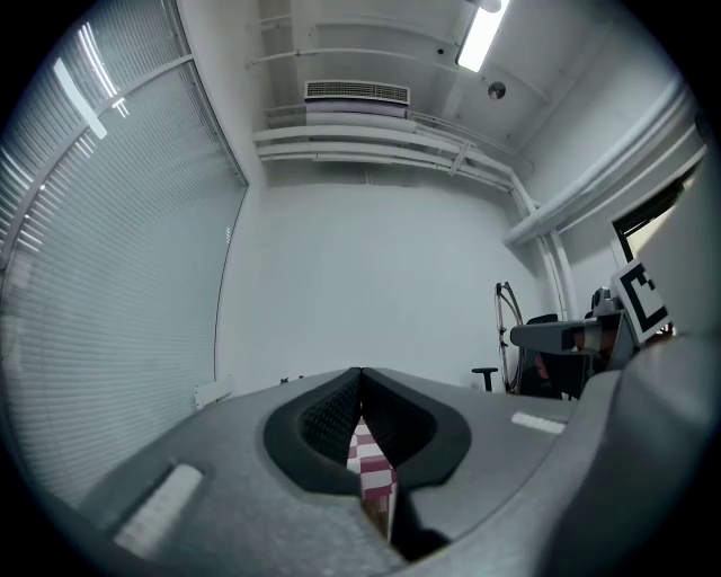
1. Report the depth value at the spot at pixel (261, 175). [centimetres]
135 cm
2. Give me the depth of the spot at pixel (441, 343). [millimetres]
1254 mm
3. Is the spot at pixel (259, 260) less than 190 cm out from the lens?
yes
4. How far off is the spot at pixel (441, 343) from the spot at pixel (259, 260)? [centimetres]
163 cm
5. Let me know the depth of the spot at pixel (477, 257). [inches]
59 in
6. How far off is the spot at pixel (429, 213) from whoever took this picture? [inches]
62 in
